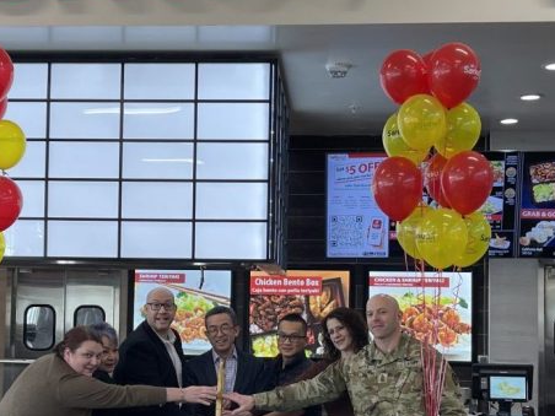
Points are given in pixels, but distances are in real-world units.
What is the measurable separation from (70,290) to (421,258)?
6.25 meters

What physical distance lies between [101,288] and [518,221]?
4.36 m

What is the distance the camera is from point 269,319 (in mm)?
10092

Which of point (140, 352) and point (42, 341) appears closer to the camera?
point (140, 352)

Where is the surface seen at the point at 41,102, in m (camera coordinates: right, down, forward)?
(-1.43, -0.64, 6.11)

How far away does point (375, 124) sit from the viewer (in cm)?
917

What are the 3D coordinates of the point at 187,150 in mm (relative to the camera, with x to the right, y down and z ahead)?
(-541, -346, 6058)

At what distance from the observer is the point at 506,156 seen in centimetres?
846

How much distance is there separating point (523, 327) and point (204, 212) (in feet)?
14.8

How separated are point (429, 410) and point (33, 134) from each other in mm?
2939

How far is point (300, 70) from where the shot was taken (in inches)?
260

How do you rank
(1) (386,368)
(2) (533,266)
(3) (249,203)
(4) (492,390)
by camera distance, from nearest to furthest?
(1) (386,368) < (3) (249,203) < (4) (492,390) < (2) (533,266)

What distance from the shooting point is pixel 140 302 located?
10679 mm

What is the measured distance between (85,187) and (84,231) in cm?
27

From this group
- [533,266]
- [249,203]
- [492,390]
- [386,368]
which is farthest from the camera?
[533,266]

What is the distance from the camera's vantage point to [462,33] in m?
5.52

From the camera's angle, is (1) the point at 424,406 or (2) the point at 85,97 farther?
(2) the point at 85,97

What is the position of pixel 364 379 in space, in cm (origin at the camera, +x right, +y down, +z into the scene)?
(40, 79, 471)

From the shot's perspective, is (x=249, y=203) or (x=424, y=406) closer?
(x=424, y=406)

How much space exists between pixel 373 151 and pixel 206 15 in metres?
4.27

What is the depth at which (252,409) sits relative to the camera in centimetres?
501

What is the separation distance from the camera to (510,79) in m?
7.00

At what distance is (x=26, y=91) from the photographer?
6.12m
